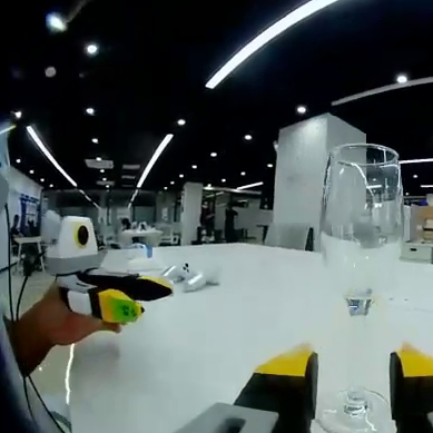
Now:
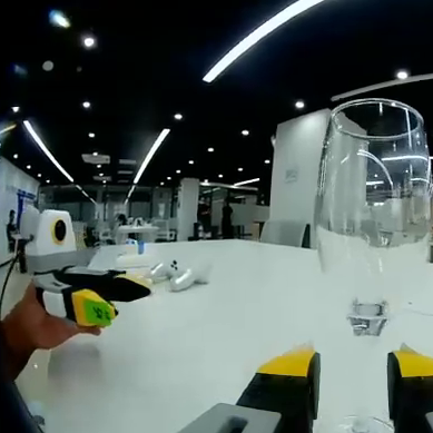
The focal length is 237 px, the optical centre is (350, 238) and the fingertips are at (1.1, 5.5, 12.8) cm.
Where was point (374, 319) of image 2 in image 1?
[363, 299]
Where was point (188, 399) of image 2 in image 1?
[198, 392]
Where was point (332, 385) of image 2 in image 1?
[331, 362]
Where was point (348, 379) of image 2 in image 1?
[347, 358]
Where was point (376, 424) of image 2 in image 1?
[370, 395]
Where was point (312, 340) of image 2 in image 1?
[310, 341]
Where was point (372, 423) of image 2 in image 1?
[366, 393]
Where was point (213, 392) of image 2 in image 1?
[220, 387]
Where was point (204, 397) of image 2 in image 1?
[210, 392]
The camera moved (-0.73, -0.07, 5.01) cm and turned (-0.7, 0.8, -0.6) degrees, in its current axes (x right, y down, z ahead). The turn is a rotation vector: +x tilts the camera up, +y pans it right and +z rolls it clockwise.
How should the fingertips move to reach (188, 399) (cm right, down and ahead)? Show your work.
Same point in image 1: (198, 392)
Lens distortion: too large to triangulate
Depth by eye ≈ 14.7 cm
Right of the camera ≈ -15.6 cm
Down from the camera ≈ 15.6 cm
From the fingertips = (right, down, depth) − fingertips = (-15.6, 15.6, 14.7) − (1.1, 5.5, 12.8) = (-16.7, 10.1, 1.9) cm
Between the fingers? no
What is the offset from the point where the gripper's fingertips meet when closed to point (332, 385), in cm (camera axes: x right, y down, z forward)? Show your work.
Same point in image 1: (331, 362)
Lens distortion: too large to triangulate
Depth by eye ≈ 21.7 cm
Right of the camera ≈ -2.0 cm
Down from the camera ≈ 15.8 cm
From the fingertips = (right, down, depth) − fingertips = (-2.0, 15.8, 21.7) − (1.1, 5.5, 12.8) = (-3.1, 10.3, 8.9) cm
Between the fingers? no
